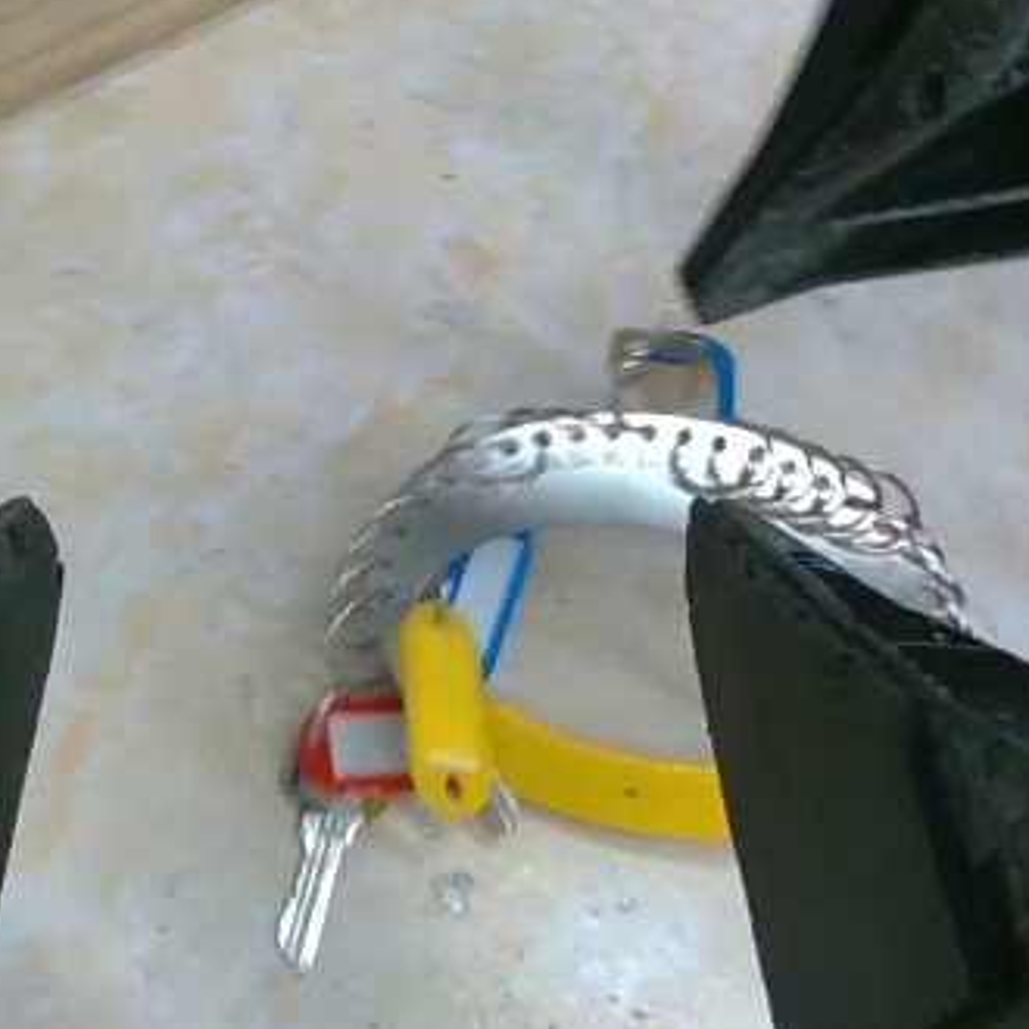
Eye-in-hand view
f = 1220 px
The yellow tag @ (x=434, y=640) measures 1.6 cm across.
The length of the yellow tag @ (x=434, y=640) is about 4.3 cm.
